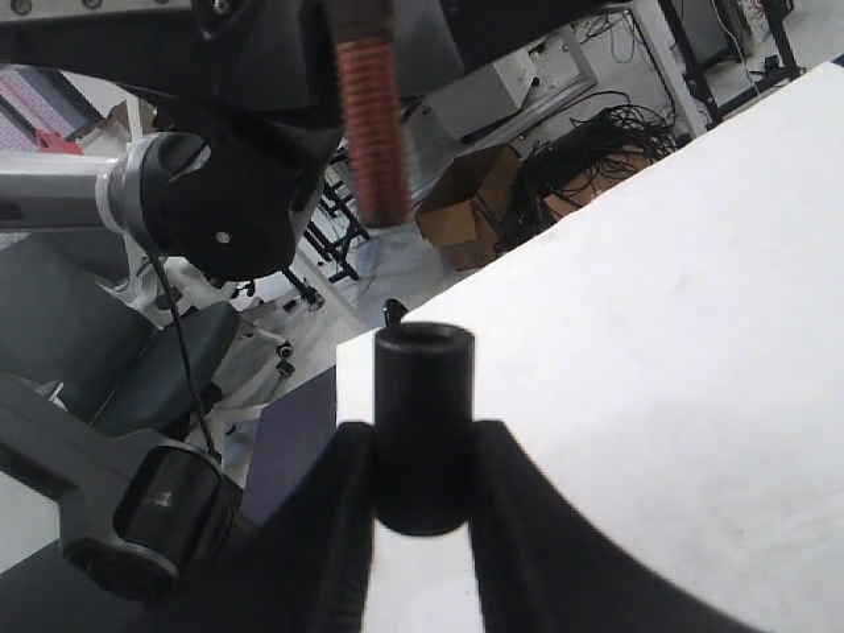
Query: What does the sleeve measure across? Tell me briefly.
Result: To grasp the sleeve, the gripper must open about 0.016m.
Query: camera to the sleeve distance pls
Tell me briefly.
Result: The sleeve sits 0.103m from the camera.
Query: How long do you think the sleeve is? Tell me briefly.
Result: A ruler laid along the sleeve would read about 0.036m.
